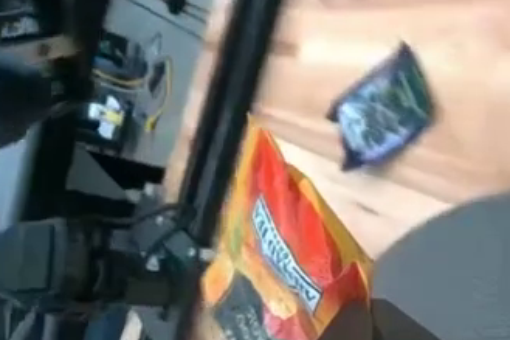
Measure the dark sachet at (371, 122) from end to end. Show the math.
True size ≈ 6.9 cm
Edge pixels: (342, 147), (425, 77)
Size in the image = sqrt((425 - 342)^2 + (147 - 77)^2) = 109 px
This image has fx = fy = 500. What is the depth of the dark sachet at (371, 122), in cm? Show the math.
Distance from the camera = focal length * true size / size in the image = 500 * 6.9 / 109 = 31.7 cm
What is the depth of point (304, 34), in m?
0.436
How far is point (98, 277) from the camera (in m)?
0.479
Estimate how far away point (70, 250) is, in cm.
45.4
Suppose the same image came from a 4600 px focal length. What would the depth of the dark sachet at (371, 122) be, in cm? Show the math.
Distance from the camera = focal length * true size / size in the image = 4600 * 6.9 / 109 = 291.2 cm
